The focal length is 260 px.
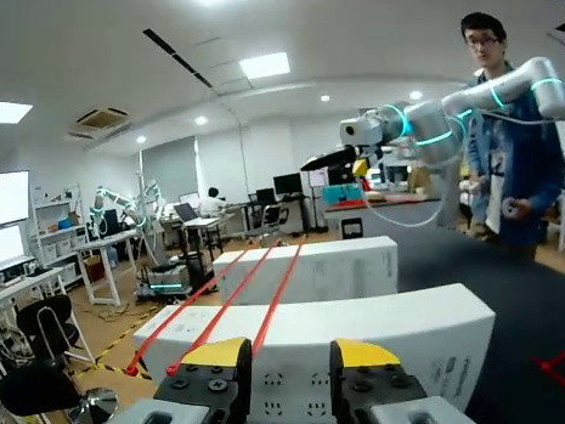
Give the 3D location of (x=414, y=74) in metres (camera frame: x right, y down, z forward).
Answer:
(2.194, -2.382, 3.498)

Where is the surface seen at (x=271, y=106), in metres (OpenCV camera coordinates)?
(-0.215, -1.962, 4.490)

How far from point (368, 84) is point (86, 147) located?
538.4 centimetres

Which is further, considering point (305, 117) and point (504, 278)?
point (305, 117)

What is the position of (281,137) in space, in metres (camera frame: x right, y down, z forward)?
(-0.033, -1.552, 5.234)

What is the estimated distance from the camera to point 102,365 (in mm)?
1271

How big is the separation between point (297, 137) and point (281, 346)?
209.34 inches

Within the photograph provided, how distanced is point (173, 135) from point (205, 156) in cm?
91.4

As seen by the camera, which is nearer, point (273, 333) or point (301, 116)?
point (273, 333)

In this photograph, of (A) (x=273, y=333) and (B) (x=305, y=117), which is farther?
(B) (x=305, y=117)

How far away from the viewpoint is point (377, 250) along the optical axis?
0.348 metres

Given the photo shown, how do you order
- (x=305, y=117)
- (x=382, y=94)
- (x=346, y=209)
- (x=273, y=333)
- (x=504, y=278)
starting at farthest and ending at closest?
(x=305, y=117), (x=382, y=94), (x=346, y=209), (x=504, y=278), (x=273, y=333)

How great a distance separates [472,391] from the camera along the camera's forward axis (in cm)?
12.7

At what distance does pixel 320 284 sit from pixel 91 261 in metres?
4.722

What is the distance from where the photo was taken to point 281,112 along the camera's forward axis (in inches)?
194.01

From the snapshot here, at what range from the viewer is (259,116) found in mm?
5003

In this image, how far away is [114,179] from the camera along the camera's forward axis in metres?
5.037

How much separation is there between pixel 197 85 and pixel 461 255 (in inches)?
145.90

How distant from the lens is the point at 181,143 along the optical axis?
568.7 centimetres

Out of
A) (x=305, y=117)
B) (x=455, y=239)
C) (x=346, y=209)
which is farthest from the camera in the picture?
(x=305, y=117)

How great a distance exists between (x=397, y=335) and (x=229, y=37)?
9.445ft

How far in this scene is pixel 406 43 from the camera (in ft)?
8.117

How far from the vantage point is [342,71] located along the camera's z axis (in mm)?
3440
